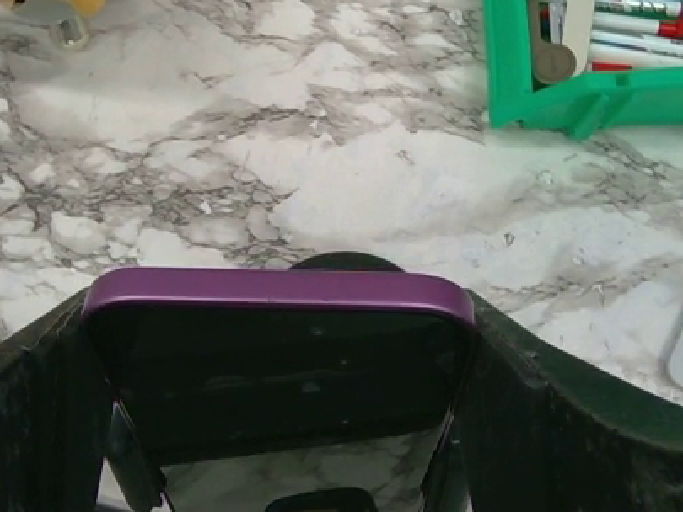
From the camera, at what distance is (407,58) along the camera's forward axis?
42.5 centimetres

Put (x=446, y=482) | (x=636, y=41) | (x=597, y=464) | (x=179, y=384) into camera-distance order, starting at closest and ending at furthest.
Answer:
(x=597, y=464) < (x=179, y=384) < (x=446, y=482) < (x=636, y=41)

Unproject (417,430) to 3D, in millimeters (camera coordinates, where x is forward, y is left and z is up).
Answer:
(147, -16, -38)

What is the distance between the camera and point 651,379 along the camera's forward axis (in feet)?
1.258

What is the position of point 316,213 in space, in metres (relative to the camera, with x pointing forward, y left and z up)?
(0.407, 0.016, 0.027)

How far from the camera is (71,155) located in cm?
41.8

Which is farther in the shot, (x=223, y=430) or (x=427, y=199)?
(x=427, y=199)

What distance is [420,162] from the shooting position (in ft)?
1.350

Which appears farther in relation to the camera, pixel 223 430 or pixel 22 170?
pixel 22 170

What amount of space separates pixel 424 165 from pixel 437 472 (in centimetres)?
27.2

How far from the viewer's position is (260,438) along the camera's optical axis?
0.150 metres

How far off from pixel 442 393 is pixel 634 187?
318 mm

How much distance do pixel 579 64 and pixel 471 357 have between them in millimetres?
312

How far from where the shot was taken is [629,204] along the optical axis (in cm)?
40.3

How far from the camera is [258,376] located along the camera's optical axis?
13.1 centimetres

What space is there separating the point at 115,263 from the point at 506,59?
0.869ft

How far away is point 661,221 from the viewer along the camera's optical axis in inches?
15.77

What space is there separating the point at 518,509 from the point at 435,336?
3.3cm

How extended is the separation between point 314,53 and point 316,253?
0.134 m

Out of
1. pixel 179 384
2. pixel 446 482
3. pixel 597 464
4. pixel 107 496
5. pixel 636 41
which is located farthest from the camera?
pixel 636 41

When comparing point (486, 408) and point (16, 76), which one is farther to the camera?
point (16, 76)

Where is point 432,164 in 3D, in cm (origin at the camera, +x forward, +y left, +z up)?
(41.1, -5.6, 5.7)

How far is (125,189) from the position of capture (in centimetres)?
41.3
